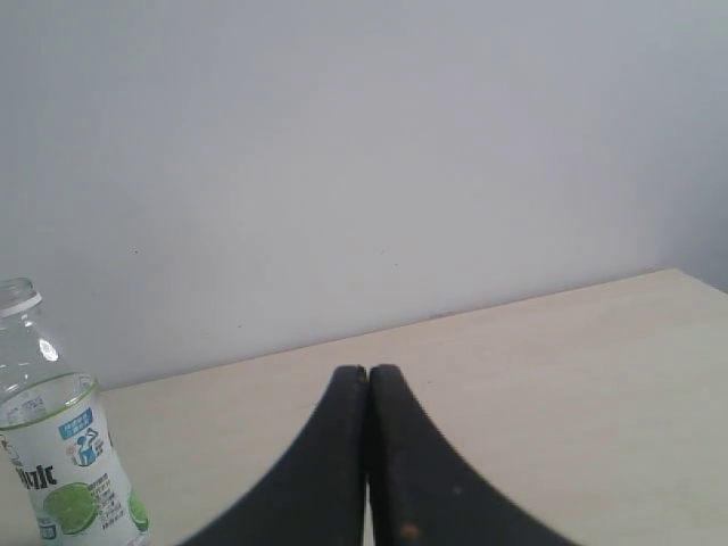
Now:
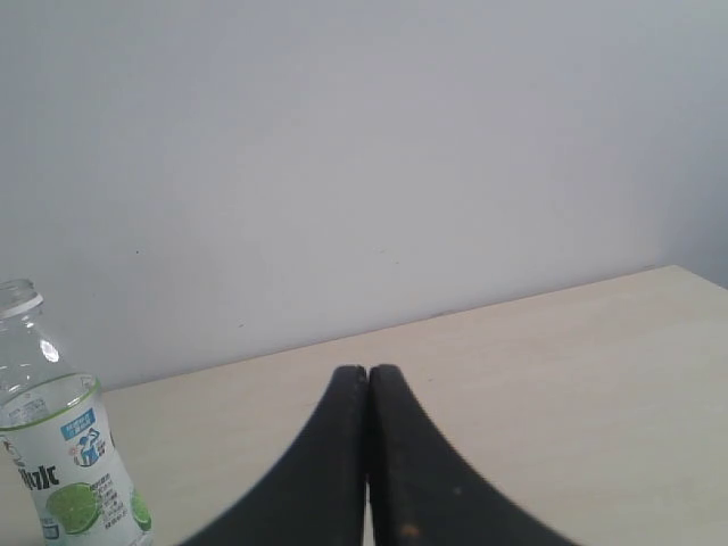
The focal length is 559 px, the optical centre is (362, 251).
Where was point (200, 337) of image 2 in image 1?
[199, 337]
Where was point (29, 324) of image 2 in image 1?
[27, 323]
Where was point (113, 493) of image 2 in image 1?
[110, 493]
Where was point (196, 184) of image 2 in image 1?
[196, 184]
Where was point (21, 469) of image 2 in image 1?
[18, 468]
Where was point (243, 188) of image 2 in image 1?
[244, 188]
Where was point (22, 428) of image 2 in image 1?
[20, 427]
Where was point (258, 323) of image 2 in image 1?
[258, 324]
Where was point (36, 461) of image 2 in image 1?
[34, 460]
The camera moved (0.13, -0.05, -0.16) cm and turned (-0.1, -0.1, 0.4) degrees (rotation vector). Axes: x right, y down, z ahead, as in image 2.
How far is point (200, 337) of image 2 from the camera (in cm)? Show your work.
Match in image 1: (199, 337)
Lens distortion: small
With the camera's turn undone = (199, 337) rotated by (0.1, 0.1, -0.4) degrees = (201, 337)
Disparity in x = 201 - 200 = 1 px, too small to triangulate
Depth by eye ≈ 72.3 cm
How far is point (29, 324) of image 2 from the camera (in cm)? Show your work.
Match in image 1: (27, 323)
Lens distortion: small
With the camera's turn undone = (27, 323) rotated by (0.1, 0.1, -0.4) degrees = (29, 324)
Disparity in x = 29 - 29 = 0 px, too small to triangulate
Depth by eye ≈ 38.4 cm
